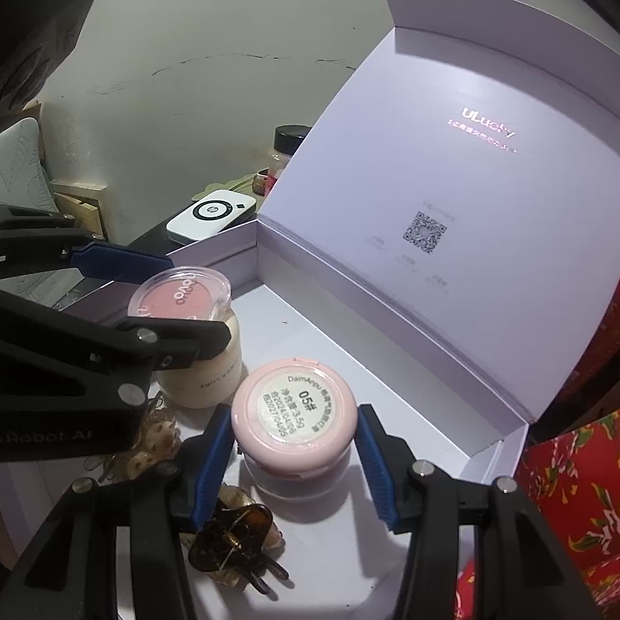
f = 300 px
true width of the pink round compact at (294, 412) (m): 0.046
